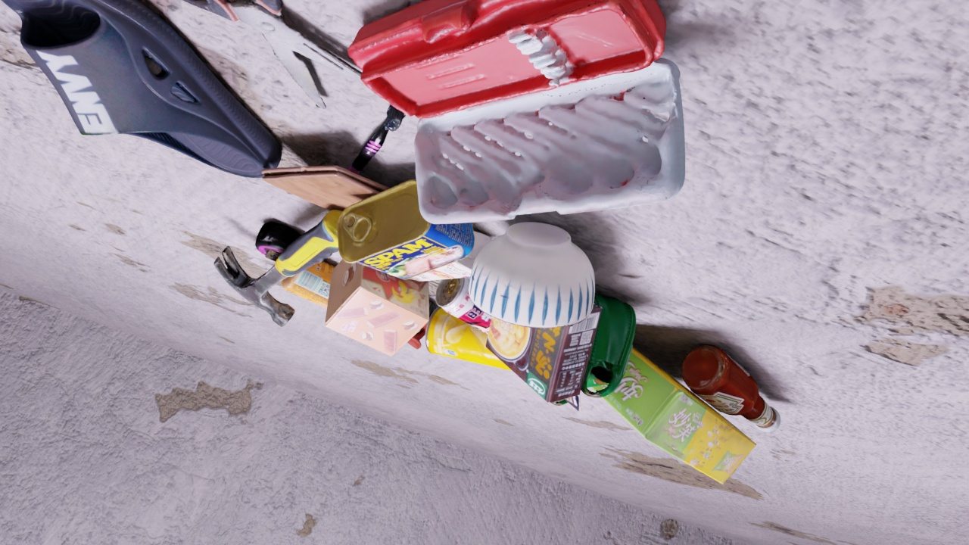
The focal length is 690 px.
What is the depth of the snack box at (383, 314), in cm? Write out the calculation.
Edge pixels: (329, 295), (428, 322)
Physical size: about 12.1 cm
Size in pixels = sqrt((428 - 329)^2 + (322 - 295)^2) = 103 px
Distance = focal length * physical size / size in pixels = 690 * 12.1 / 103 = 81.1 cm
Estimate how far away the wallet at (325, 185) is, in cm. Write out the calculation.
Edge pixels: (262, 171), (386, 188)
Physical size: about 11.9 cm
Size in pixels = sqrt((386 - 262)^2 + (188 - 171)^2) = 125 px
Distance = focal length * physical size / size in pixels = 690 * 11.9 / 125 = 65.7 cm
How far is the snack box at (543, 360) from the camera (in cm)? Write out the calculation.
Edge pixels: (486, 343), (593, 342)
Physical size: about 11.0 cm
Size in pixels = sqrt((593 - 486)^2 + (343 - 342)^2) = 107 px
Distance = focal length * physical size / size in pixels = 690 * 11.0 / 107 = 70.9 cm
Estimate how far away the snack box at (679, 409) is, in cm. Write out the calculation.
Edge pixels: (621, 379), (737, 467)
Physical size: about 18.0 cm
Size in pixels = sqrt((737 - 621)^2 + (467 - 379)^2) = 146 px
Distance = focal length * physical size / size in pixels = 690 * 18.0 / 146 = 85.1 cm
